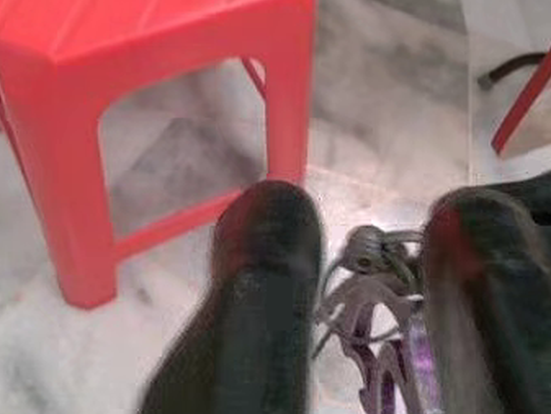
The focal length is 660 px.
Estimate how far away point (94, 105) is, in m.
0.529
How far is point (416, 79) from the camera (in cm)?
107.5
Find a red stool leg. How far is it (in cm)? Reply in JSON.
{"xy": [59, 149], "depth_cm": 55.5}
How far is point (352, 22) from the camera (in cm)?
110.2
